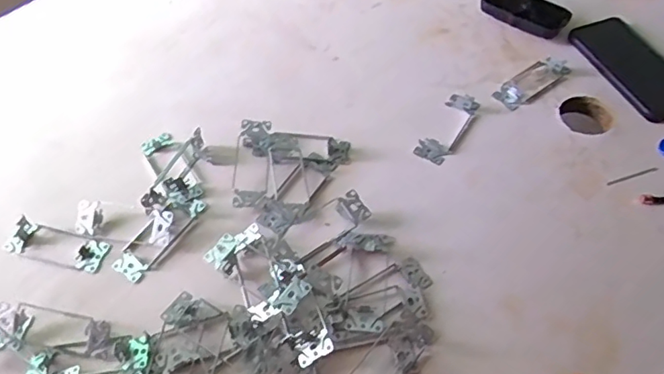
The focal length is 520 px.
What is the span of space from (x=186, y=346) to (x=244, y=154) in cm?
21.9

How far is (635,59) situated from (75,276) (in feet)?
2.13

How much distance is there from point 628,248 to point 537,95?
20.6cm

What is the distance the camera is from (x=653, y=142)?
0.55 metres

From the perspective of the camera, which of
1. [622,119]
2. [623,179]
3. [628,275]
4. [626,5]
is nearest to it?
[628,275]

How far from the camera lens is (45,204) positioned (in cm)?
54.8

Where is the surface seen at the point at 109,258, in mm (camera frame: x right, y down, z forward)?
(-220, 71, 512)

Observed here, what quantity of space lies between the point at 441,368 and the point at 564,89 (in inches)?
14.16

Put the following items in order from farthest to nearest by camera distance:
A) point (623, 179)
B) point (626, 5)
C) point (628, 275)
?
point (626, 5)
point (623, 179)
point (628, 275)

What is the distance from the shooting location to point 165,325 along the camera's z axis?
1.503ft

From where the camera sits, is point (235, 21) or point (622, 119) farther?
point (235, 21)

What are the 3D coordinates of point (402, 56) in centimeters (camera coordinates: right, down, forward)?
(8.8, -16.3, 65.0)

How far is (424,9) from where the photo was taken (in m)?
0.72

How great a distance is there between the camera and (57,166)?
0.57 metres

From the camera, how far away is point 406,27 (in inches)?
27.35

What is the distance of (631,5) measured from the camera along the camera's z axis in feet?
2.17

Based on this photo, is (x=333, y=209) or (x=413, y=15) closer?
(x=333, y=209)

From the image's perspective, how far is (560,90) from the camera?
59.8 centimetres

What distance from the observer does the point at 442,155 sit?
56.0 cm

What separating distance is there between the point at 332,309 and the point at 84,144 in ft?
1.15

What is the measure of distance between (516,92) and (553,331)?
0.911 feet

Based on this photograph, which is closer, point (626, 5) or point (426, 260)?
point (426, 260)

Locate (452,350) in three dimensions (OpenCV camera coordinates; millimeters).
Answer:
(103, 140, 439)
